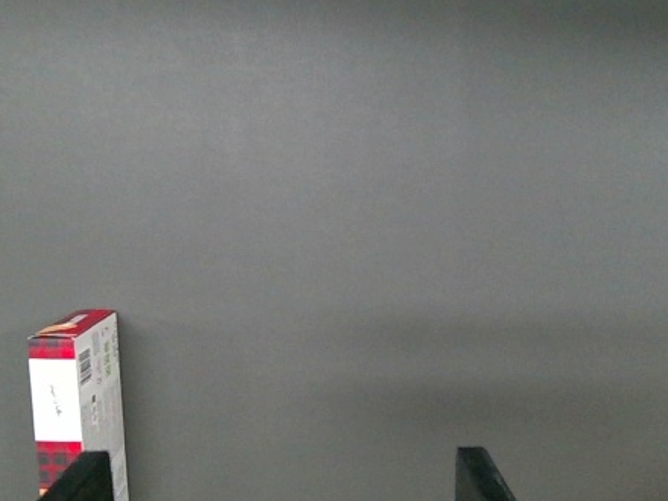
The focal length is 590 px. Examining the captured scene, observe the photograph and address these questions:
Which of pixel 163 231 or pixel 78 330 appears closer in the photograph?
pixel 78 330

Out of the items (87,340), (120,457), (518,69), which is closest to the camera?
(87,340)

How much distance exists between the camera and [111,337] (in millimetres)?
541

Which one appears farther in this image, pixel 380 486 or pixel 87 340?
pixel 380 486

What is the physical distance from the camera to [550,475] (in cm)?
58.3

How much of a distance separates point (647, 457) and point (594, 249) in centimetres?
21.6

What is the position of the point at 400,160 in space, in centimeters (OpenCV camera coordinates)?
(6.0, -8.3, 54.3)

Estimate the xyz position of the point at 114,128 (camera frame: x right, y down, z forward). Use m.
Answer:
(-0.201, -0.112, 0.535)

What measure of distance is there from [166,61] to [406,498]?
47.6 centimetres

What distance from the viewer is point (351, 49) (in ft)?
1.745

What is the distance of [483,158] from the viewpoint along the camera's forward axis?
54.4 cm

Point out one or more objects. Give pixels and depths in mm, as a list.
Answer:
- box [78,409]: 476 mm
- grey table [365,119]: 539 mm

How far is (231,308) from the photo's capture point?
55.6 cm

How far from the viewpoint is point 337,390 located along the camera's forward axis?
1.861 ft

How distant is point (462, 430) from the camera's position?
589mm

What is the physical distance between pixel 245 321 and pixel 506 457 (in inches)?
12.15

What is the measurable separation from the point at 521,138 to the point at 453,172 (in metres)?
0.069

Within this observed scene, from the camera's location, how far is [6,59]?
528mm
